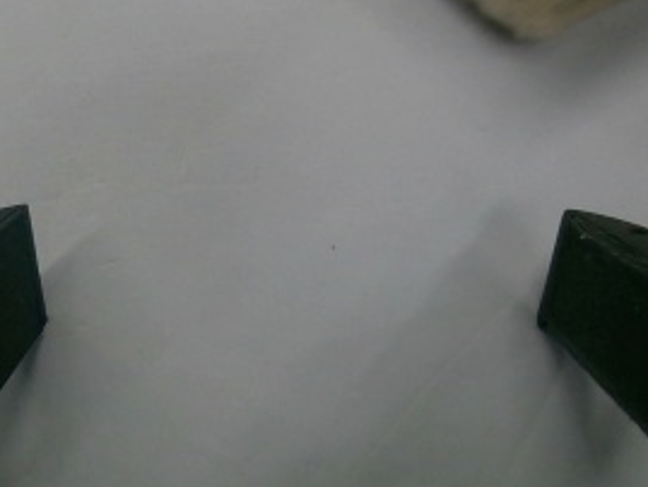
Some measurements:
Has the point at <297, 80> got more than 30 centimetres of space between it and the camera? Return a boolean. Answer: False
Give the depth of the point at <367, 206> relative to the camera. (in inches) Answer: 4.3 inches.
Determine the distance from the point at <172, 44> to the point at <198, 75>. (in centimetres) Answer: 1.2 centimetres.
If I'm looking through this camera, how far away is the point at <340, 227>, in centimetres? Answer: 10.7 centimetres.
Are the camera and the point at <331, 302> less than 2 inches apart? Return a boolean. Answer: False
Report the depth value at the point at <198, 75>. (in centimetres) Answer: 11.8 centimetres.
